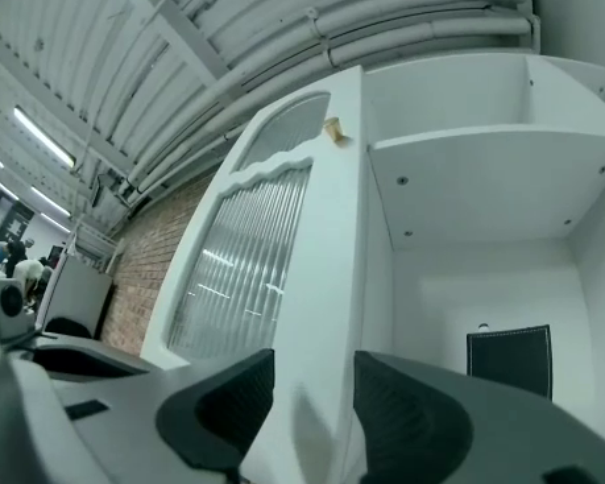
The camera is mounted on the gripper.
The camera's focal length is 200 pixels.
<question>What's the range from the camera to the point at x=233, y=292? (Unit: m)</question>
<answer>0.199</answer>
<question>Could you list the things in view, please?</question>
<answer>White cabinet, ribbed glass door, tan knob, dark stitched square, brick wall, pipes, ceiling lights, gripper fingers</answer>
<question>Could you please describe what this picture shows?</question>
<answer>A gripper is in front of a white cabinet with an open compartment and a ribbed-glass door, in a room with a brick wall and pipes along the ceiling.</answer>
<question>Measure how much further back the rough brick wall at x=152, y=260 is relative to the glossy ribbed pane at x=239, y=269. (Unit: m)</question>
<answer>1.034</answer>
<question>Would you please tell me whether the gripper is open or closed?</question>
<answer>The gripper is open.</answer>
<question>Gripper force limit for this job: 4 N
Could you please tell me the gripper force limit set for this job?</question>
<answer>4 N</answer>
